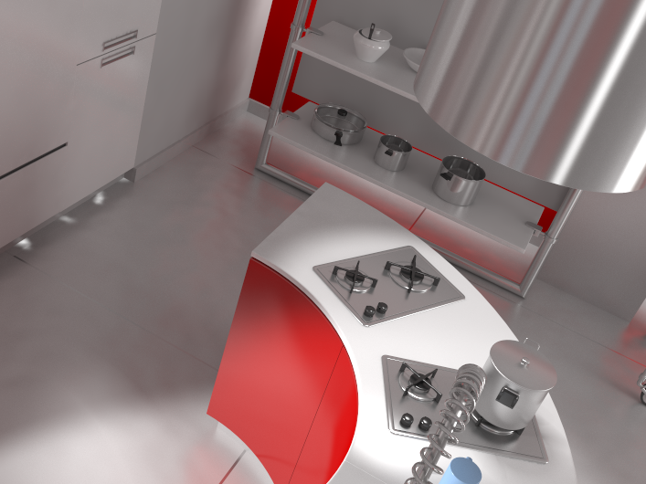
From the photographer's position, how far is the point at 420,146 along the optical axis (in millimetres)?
4672

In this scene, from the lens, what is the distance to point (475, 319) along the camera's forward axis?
267 centimetres

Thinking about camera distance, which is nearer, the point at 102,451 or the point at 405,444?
the point at 405,444

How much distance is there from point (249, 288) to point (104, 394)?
85 cm

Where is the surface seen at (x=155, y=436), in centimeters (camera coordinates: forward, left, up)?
(303, 63, -73)

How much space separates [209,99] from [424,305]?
259 cm

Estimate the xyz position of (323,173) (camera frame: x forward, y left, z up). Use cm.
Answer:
(499, 0, 43)

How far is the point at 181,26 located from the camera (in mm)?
4060

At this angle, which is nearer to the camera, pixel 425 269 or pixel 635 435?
pixel 425 269

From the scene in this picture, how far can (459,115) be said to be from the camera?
1861mm

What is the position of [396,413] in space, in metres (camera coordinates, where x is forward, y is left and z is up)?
(2.21, -0.20, -0.46)

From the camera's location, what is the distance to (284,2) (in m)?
4.94

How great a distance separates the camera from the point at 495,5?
173cm

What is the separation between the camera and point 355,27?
452 cm

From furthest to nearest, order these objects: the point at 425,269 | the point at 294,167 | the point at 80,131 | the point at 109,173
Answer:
1. the point at 294,167
2. the point at 109,173
3. the point at 80,131
4. the point at 425,269

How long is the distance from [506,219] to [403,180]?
1.88 feet

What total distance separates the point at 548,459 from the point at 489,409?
8.4 inches

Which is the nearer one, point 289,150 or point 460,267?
point 460,267

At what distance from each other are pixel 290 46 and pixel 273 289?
82.0 inches

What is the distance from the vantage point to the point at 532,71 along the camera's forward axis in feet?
5.64

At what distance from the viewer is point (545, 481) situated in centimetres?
217

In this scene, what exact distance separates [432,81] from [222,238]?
2376mm

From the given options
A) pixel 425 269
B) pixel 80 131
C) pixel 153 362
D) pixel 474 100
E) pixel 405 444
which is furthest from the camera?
pixel 80 131
